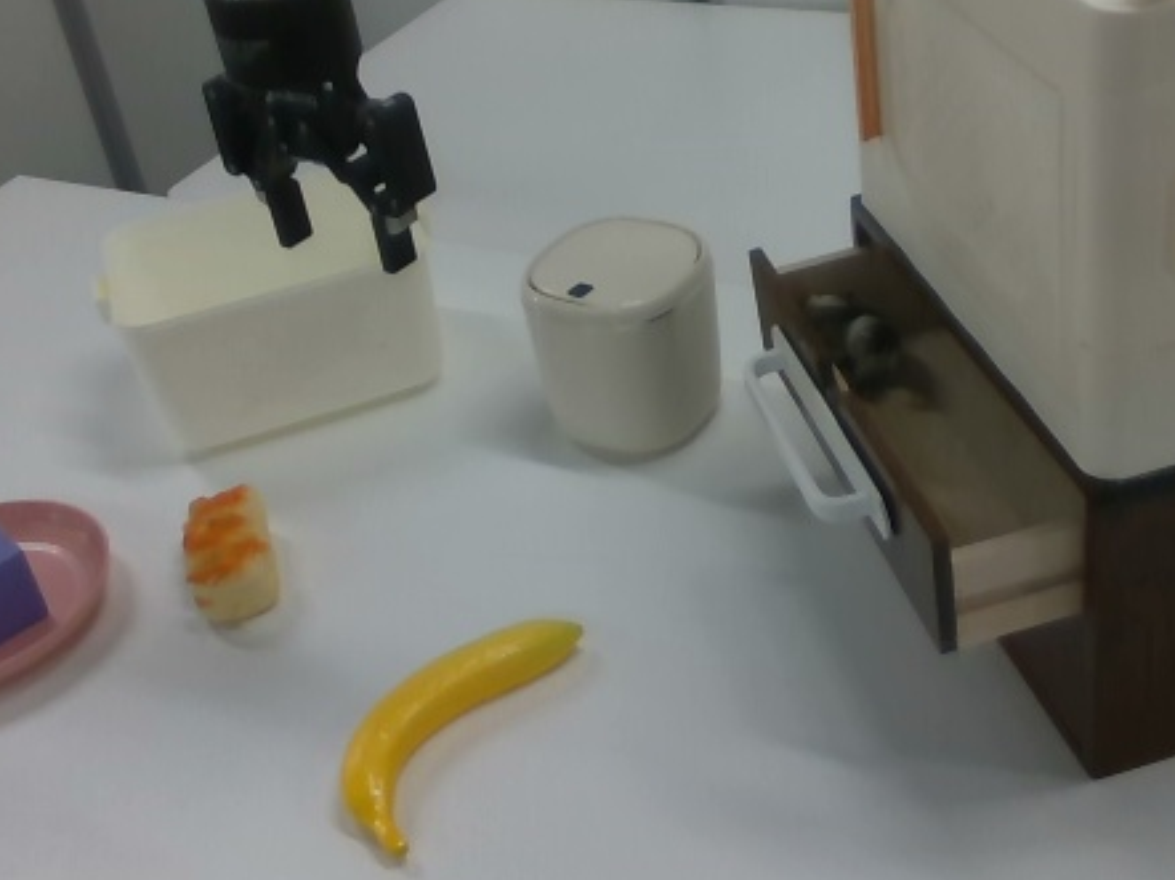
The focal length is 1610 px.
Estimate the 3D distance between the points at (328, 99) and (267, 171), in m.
0.081
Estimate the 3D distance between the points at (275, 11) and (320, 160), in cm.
9.5
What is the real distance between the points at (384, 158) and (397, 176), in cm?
1.2
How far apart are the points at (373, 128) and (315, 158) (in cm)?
6.1
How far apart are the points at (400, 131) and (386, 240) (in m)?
0.069
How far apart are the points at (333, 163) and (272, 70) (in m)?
0.062
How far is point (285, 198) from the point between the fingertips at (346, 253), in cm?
5.1
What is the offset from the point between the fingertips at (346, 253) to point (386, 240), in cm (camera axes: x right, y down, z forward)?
3.0, -0.5, -4.3
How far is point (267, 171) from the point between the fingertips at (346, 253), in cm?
6.5
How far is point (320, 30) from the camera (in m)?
0.841
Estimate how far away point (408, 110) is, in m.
0.859
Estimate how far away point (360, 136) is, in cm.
88.6
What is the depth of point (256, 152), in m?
0.912
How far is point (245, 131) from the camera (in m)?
0.935
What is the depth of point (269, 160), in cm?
91.2
